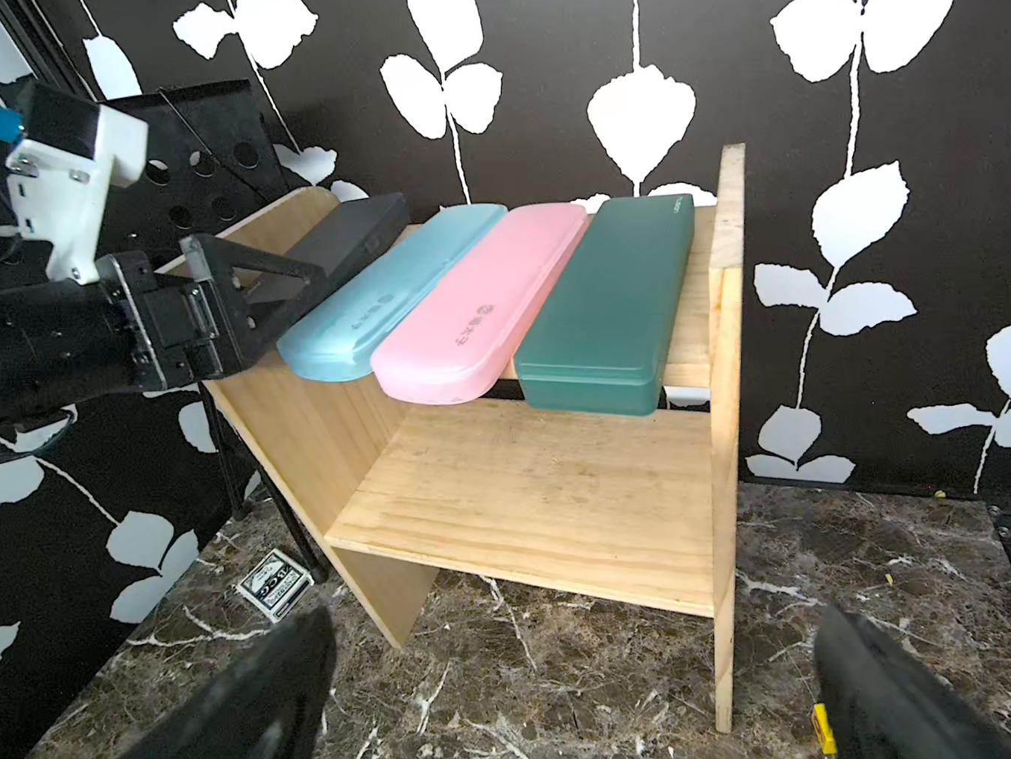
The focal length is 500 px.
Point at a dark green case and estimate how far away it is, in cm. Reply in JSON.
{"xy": [592, 353], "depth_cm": 23.7}
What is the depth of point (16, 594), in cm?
61.3
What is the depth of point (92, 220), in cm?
26.2
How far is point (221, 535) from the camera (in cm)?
80.9
